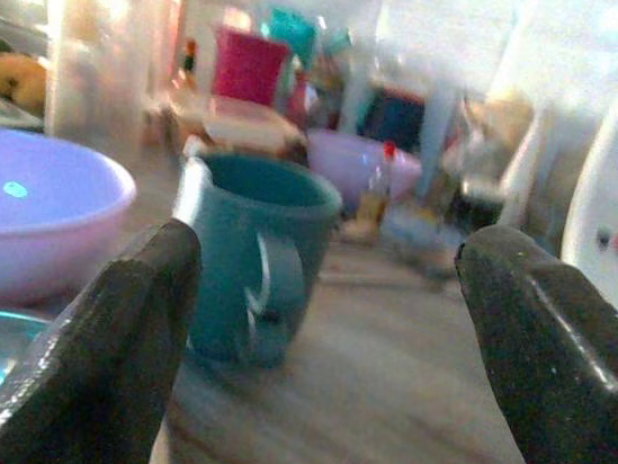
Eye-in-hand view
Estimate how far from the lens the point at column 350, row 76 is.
0.657 meters
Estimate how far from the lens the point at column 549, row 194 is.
0.569 meters
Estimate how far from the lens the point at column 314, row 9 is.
0.707 meters
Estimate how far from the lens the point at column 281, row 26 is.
0.651 meters
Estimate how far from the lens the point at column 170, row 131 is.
0.441 meters
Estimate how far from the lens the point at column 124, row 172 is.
0.266 meters
